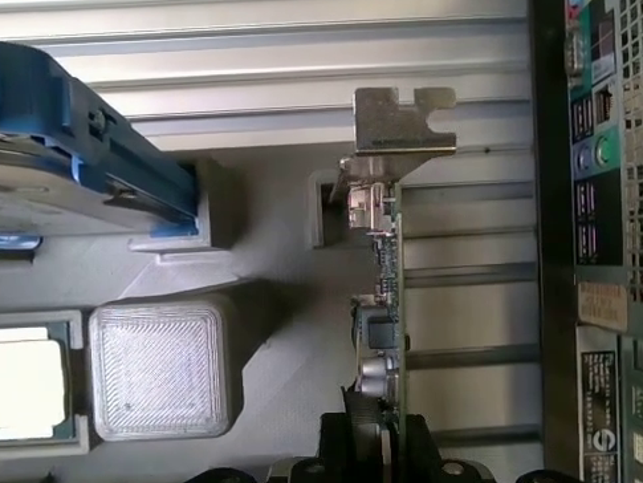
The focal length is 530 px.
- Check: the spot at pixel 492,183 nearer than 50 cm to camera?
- yes
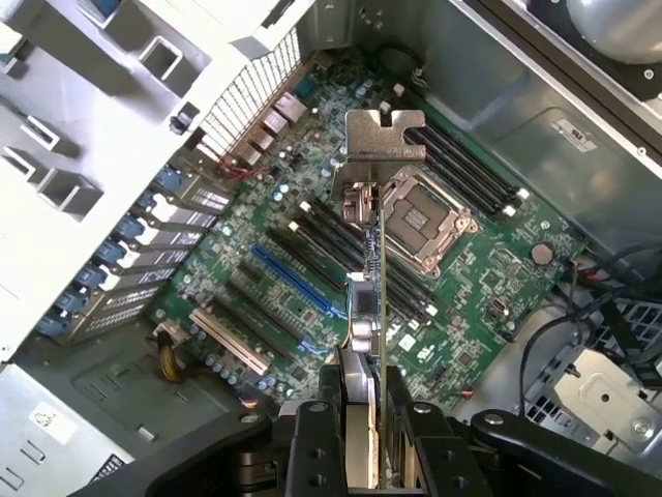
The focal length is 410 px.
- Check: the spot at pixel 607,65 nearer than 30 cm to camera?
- no
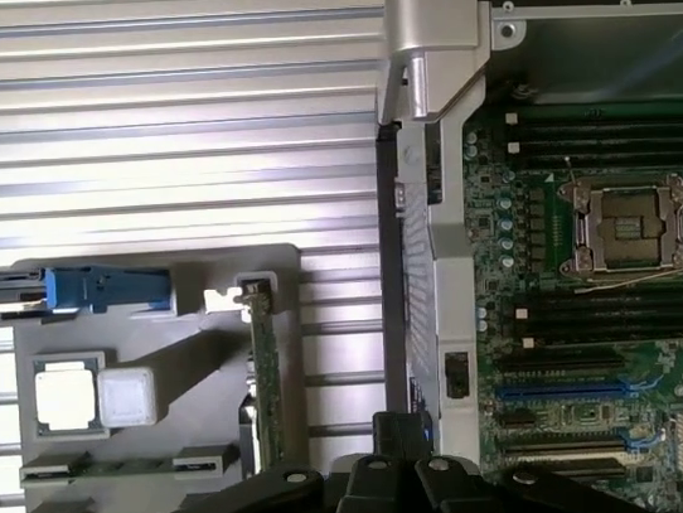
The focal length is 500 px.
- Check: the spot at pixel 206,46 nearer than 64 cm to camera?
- yes
